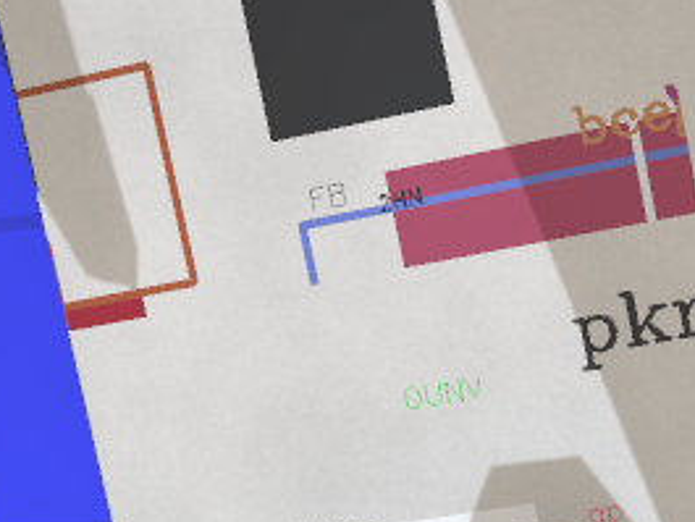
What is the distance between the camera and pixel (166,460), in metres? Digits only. 0.209
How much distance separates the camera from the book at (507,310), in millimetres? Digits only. 189
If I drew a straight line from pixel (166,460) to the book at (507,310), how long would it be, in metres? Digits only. 0.066
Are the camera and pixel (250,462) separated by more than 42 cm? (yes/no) No
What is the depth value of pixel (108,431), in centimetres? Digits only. 21.2
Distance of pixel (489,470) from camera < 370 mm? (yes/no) Yes
